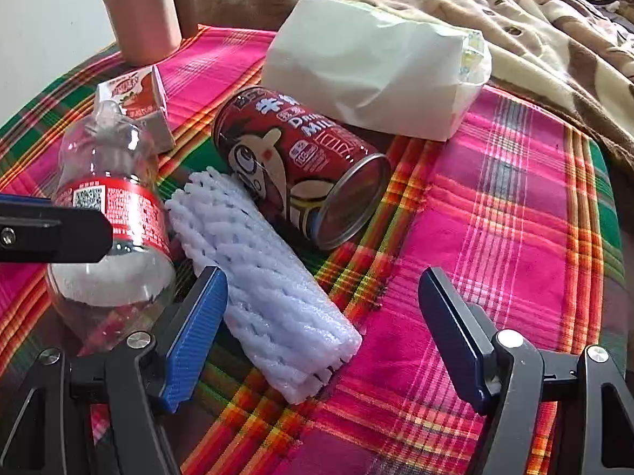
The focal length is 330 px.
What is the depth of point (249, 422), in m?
0.106
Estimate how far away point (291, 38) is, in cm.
21.0
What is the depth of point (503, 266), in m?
0.148
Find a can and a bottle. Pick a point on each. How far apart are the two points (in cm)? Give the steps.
Can: pixel (304, 165), depth ≈ 13.5 cm
Bottle: pixel (118, 294), depth ≈ 10.3 cm
Offset in the image plane ≈ 8.4 cm
Depth offset = 13.5 - 10.3 = 3.2 cm
Total distance = sqrt(offset in the image plane^2 + depth offset^2) = sqrt(8.4^2 + 3.2^2) = 9.0 cm
